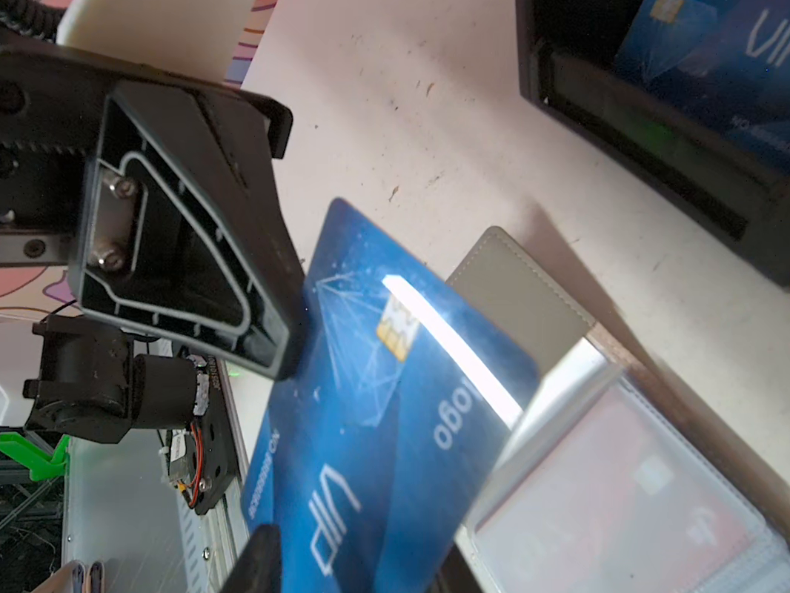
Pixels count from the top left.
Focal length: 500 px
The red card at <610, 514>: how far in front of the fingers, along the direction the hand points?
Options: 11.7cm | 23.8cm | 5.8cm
5.8cm
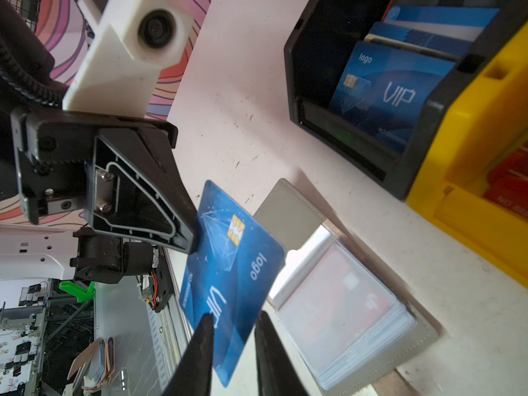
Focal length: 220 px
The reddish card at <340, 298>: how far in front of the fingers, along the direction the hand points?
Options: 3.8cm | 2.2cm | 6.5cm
6.5cm
